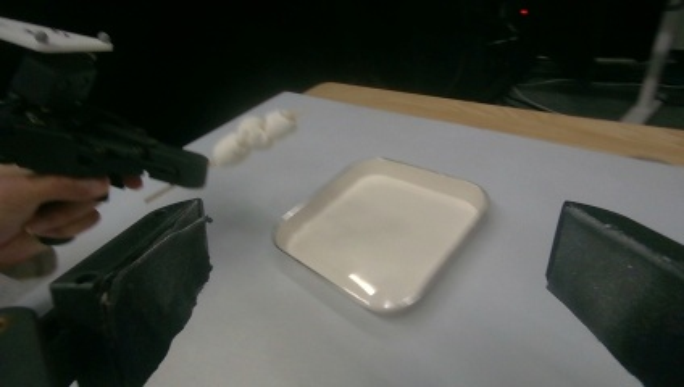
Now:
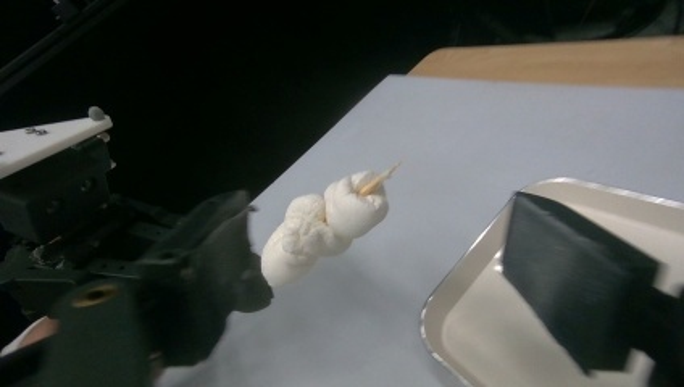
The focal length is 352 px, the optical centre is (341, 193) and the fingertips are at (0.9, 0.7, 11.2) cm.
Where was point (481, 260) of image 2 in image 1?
[325, 196]
